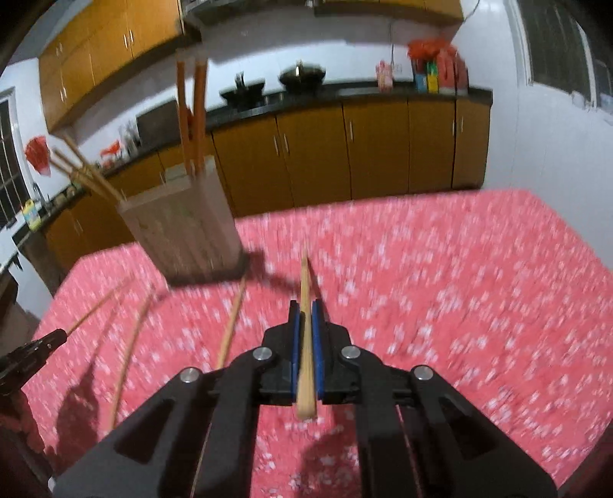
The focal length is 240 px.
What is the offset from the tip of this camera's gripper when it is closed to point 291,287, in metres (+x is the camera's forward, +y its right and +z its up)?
(0.143, -0.018, -0.007)

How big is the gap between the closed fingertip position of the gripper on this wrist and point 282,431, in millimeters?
111

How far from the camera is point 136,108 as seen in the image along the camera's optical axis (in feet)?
4.434

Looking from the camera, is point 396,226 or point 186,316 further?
point 396,226

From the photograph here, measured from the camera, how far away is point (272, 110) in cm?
111.4

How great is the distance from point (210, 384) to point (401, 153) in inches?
61.26

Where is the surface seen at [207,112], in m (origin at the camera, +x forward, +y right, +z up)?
(1.491, -0.762, 1.065)

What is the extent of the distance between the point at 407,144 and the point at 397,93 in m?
0.334

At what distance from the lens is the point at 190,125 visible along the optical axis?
0.532ft

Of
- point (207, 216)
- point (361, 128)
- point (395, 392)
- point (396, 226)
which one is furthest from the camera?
point (361, 128)

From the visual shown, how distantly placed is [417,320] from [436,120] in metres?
1.514

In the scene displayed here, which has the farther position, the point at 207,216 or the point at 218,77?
the point at 218,77

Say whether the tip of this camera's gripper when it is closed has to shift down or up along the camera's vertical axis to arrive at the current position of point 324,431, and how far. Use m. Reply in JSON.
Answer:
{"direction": "down", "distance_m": 0.104}

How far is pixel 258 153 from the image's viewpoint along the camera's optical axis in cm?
125.7

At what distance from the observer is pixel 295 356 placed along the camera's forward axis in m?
0.080

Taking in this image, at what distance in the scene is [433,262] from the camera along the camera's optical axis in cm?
26.2

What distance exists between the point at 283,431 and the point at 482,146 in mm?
1993

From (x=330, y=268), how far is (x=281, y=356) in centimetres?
21.0

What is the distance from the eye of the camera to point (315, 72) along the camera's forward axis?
45.44 inches

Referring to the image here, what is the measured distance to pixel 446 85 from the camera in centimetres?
117.1

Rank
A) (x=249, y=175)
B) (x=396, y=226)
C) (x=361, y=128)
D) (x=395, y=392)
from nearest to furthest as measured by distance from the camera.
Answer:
(x=395, y=392), (x=396, y=226), (x=361, y=128), (x=249, y=175)

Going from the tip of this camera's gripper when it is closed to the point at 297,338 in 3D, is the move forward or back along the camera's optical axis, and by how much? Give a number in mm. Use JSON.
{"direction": "back", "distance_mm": 39}

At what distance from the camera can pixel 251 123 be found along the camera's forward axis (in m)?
1.144

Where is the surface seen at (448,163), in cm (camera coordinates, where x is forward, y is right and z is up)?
(136.5, 100.9, 61.2)

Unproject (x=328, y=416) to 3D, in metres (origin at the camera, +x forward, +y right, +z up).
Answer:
(0.151, 0.018, -0.132)

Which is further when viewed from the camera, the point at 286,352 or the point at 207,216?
the point at 207,216

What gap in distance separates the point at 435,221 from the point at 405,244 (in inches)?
3.36
